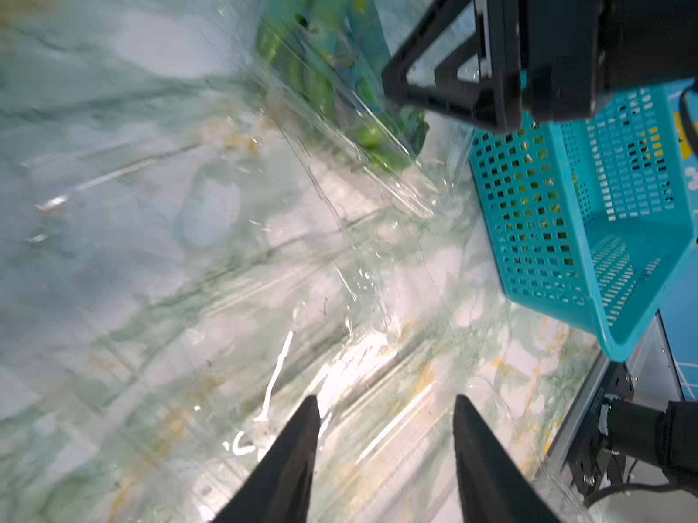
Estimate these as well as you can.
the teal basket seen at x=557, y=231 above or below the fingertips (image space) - above
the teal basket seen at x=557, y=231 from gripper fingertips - 22.4 centimetres
